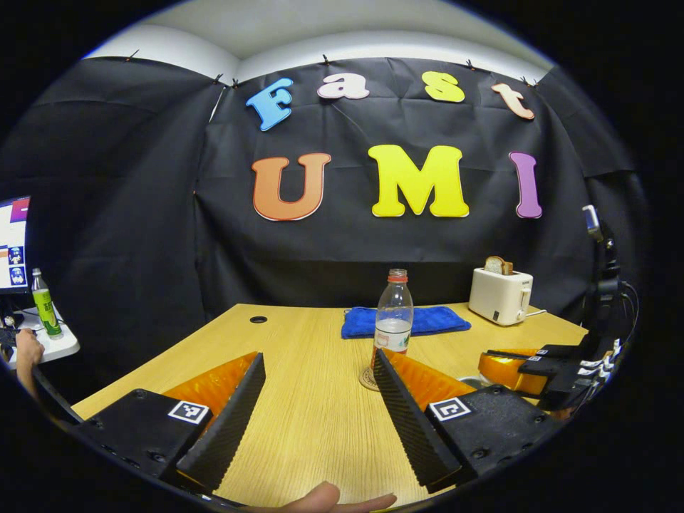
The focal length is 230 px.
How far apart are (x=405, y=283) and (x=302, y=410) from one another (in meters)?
0.249

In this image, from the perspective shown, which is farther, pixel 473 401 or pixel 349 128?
pixel 349 128

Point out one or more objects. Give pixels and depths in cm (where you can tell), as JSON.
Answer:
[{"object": "round coaster", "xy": [368, 380]}, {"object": "water bottle", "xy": [393, 318]}, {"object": "lit computer monitor", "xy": [3, 246]}, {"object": "desk", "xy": [309, 413], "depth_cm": 23.1}]

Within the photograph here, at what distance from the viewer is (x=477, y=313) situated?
59.4cm

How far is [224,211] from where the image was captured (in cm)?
72.1

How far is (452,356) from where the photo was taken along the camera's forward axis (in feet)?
1.241

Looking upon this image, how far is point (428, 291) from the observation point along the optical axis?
0.705m

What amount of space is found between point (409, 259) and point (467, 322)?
0.929 ft

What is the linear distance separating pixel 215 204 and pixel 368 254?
58.7 centimetres

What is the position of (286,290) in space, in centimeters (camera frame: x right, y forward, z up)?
(-18.7, 73.3, -13.0)

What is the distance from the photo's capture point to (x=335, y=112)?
0.713 meters

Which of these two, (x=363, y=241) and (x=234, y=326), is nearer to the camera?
(x=234, y=326)

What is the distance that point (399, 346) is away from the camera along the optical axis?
29.2 centimetres

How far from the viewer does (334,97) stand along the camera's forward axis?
0.704m

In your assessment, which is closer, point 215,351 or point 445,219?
point 215,351

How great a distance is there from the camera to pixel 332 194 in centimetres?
70.9

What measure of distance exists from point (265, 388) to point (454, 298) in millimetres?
671

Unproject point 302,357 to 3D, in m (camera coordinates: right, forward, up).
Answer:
(-0.074, 0.394, -0.224)
